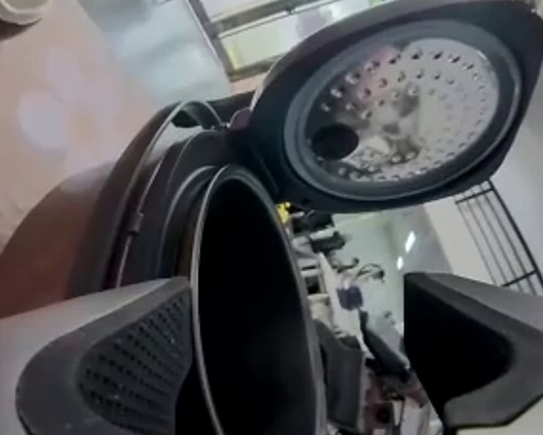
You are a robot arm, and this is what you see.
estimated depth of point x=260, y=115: 0.7 feet
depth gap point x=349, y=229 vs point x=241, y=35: 15.4 feet
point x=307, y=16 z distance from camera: 9.6 feet
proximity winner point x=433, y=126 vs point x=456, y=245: point x=433, y=126
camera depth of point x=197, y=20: 9.1 feet
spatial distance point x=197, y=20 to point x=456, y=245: 15.6 feet
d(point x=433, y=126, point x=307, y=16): 11.8 feet
